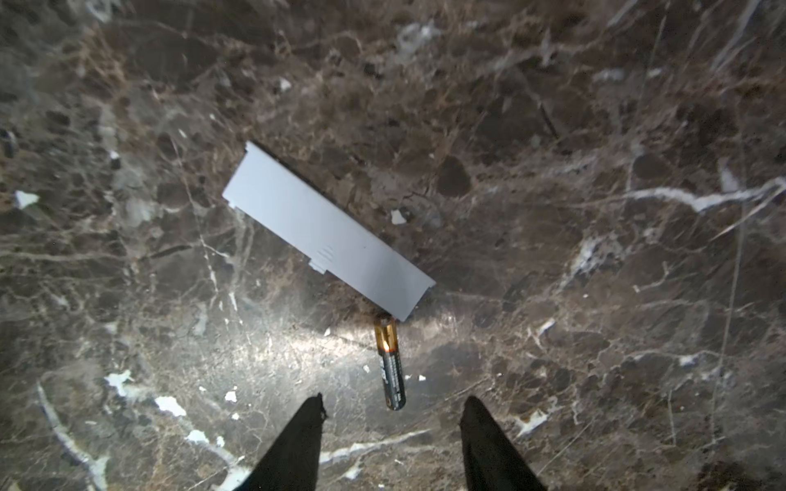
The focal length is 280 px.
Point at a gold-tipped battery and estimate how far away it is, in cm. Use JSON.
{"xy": [383, 323], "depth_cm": 13.3}
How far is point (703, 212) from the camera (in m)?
0.143
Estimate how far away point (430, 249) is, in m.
0.131
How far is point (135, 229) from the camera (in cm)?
11.6
